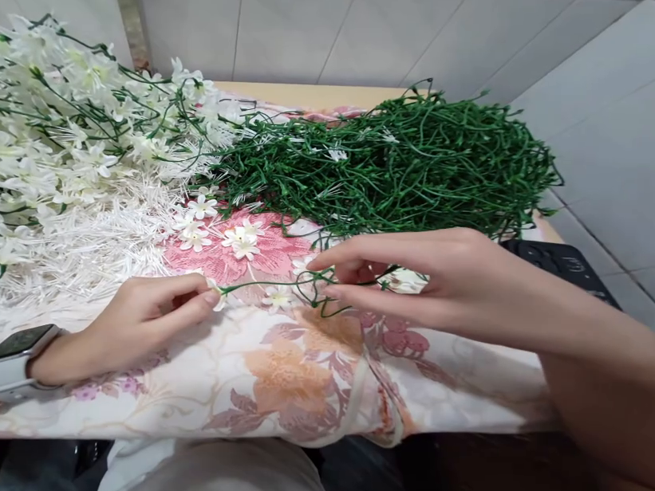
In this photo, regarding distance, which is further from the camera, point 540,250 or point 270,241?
point 540,250

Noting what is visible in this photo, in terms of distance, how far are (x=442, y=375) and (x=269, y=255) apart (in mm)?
192

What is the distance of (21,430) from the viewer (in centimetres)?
9.2

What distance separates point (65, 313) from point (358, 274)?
0.236m

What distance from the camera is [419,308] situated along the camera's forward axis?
15.3 centimetres

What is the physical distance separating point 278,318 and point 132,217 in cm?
18.0

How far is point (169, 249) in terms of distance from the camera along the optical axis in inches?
8.18

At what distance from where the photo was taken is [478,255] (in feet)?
0.479

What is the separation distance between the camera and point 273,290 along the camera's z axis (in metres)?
0.218

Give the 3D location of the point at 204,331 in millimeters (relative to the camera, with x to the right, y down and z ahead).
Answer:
(-94, 94, 181)

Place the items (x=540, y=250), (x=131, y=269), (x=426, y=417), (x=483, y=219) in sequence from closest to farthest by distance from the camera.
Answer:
(x=131, y=269)
(x=426, y=417)
(x=483, y=219)
(x=540, y=250)

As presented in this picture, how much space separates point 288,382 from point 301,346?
0.123 feet

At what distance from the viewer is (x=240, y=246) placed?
0.759 ft

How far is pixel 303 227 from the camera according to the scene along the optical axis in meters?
0.286

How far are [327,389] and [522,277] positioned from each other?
15.4cm

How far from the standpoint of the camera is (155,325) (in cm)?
11.7

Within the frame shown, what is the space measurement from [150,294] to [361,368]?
18.3 cm

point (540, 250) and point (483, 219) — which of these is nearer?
point (483, 219)

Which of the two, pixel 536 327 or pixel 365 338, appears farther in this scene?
pixel 365 338

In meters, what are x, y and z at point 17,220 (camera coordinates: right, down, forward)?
(-0.233, -0.031, 0.123)

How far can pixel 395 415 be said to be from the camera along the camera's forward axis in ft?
0.700

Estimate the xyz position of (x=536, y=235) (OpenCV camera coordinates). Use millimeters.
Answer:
(211, -11, 406)

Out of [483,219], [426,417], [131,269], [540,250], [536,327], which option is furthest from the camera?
[540,250]
